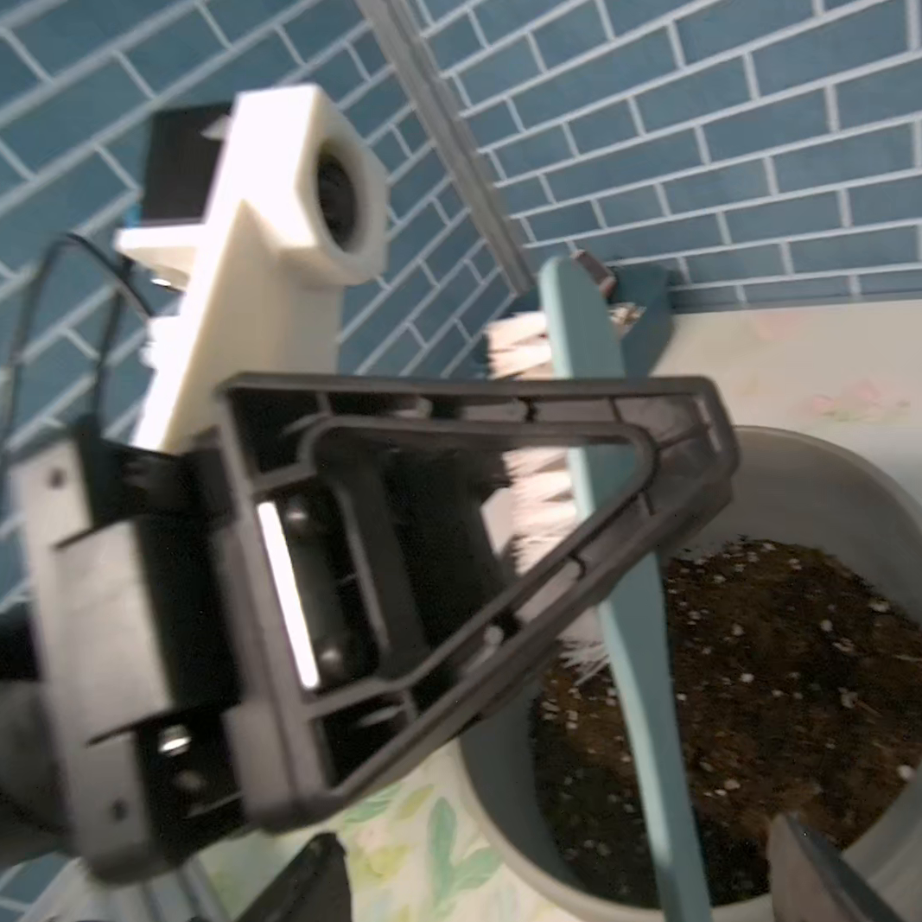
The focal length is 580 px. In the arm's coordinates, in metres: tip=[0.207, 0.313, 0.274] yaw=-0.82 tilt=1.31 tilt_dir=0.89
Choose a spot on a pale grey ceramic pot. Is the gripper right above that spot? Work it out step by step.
Pale grey ceramic pot: at (911, 842)
Where the gripper would land: below the image
Offset right in the image ~ 0.060 m
Offset up in the image ~ 0.028 m
Image right, in the arm's axes = (cos(yaw), sin(yaw)) = (cos(-0.82), sin(-0.82)) = (0.682, -0.731)
Image up, in the arm's axes = (-sin(yaw), cos(yaw)) = (0.731, 0.682)
Move = offset right * image right + offset up * image up = 0.060 * (0.682, -0.731) + 0.028 * (0.731, 0.682) = (0.061, -0.025) m
Goal = tip + move = (0.207, 0.313) + (0.061, -0.025) = (0.268, 0.288) m
Distance to move = sqrt(0.061**2 + (-0.025)**2) = 0.066 m
Lined up (within 0.02 m)? 0.066 >= 0.02, so no
